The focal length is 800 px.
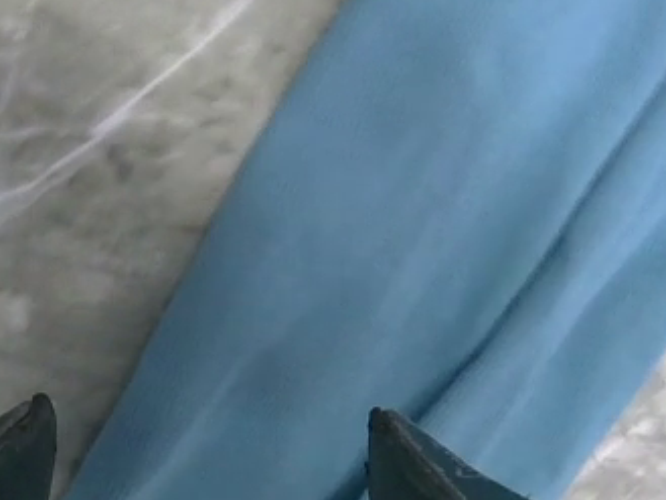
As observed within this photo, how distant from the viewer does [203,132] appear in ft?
0.588

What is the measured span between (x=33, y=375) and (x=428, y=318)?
4.09 inches

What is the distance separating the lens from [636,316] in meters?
0.257

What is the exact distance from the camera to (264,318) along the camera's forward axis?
19.8 cm

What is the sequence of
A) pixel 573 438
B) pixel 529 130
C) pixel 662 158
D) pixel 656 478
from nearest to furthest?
1. pixel 529 130
2. pixel 662 158
3. pixel 573 438
4. pixel 656 478

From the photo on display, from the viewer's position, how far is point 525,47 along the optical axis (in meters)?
0.211

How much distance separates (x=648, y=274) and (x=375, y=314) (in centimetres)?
9.5

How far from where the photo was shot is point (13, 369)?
0.580 feet

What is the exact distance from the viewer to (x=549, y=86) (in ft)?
0.717

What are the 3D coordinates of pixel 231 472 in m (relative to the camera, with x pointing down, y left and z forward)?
(0.059, 0.027, 0.206)

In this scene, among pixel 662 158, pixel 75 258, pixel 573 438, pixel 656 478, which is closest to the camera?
pixel 75 258

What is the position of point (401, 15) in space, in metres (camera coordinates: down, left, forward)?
(-0.054, -0.015, 0.192)

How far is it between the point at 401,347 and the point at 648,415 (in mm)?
124

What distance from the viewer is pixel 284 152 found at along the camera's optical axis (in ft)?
0.622

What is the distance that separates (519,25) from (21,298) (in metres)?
0.138

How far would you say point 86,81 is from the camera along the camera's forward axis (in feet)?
0.537

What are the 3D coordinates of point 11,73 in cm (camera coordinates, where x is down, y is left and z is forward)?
(-3.5, 6.5, 15.6)

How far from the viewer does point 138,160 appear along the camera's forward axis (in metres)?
0.174

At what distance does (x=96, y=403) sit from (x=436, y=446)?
0.100 metres

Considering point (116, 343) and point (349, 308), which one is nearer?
point (116, 343)

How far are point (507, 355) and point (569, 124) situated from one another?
6.5 cm

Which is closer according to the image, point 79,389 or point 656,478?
point 79,389

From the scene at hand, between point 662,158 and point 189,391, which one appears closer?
point 189,391
